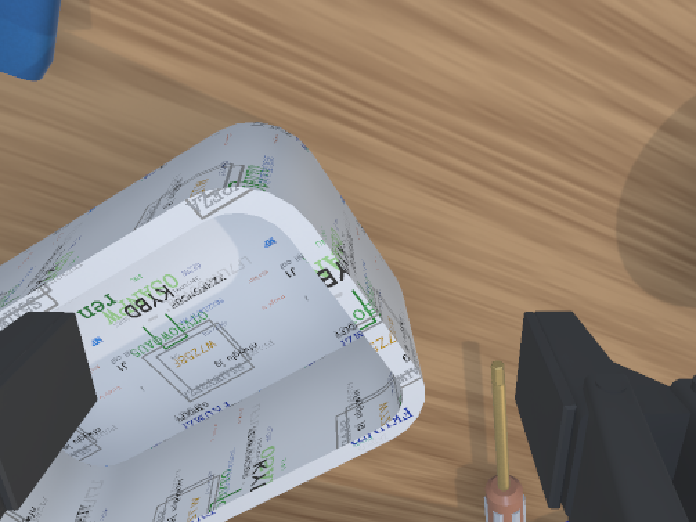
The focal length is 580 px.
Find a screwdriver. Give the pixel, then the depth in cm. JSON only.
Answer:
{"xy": [504, 496], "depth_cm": 28.1}

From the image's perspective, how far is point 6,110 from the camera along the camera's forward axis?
0.195 metres

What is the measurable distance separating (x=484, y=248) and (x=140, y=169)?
13.0cm

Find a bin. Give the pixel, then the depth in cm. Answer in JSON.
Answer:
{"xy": [194, 353], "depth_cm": 24.3}

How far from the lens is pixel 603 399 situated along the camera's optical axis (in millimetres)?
83

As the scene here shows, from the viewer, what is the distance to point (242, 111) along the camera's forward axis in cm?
19.8

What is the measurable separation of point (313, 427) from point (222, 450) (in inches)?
1.76

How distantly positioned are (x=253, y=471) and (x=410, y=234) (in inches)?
4.14

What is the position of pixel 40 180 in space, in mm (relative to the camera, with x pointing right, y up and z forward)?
(-103, 27, 207)

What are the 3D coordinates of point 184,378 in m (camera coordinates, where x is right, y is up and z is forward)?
(-0.068, -0.049, 0.249)

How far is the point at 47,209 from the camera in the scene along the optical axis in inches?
8.35

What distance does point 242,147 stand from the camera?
0.583ft

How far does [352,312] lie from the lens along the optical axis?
0.172 metres

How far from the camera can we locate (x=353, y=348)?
24.0 cm

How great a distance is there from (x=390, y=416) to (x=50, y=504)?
0.151 metres

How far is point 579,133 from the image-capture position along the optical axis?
0.206m
